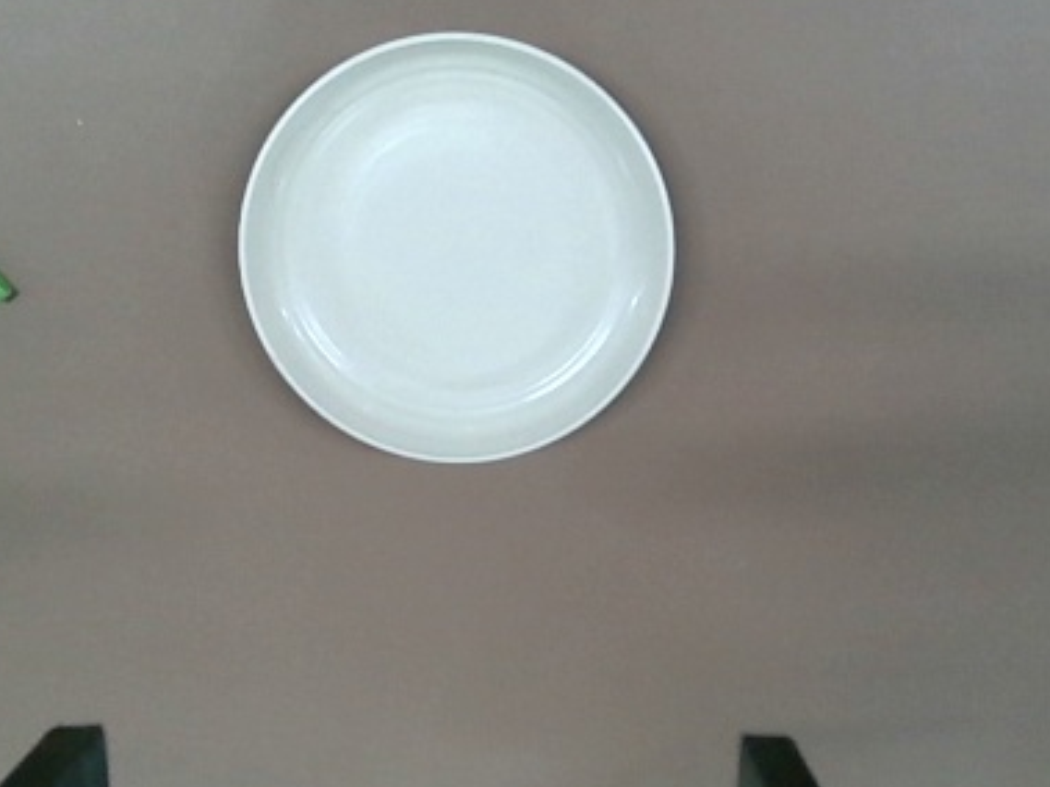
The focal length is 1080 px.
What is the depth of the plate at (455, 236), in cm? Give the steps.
True size ≈ 19.9 cm
Edges: (239, 248), (671, 248)
Apparent size = 671 − 239 = 432 px
Distance from the camera = focal length × true size / apparent size = 1080 × 19.9 / 432 = 49.8 cm
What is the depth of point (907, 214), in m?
0.507
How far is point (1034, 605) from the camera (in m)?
0.557
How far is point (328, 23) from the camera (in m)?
0.487
